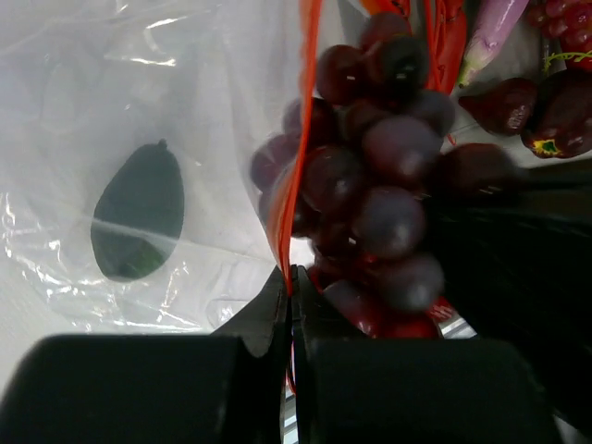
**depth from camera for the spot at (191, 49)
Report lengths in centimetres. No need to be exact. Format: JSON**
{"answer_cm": 26}

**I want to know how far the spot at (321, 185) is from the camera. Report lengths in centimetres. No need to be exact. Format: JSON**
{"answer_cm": 12}

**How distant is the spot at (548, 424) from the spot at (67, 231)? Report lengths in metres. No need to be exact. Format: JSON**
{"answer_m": 0.31}

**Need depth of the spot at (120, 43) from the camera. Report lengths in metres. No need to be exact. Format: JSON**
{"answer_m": 0.25}

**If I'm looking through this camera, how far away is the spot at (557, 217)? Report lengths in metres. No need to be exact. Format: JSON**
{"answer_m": 0.08}

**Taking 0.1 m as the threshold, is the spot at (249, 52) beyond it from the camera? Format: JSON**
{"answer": true}

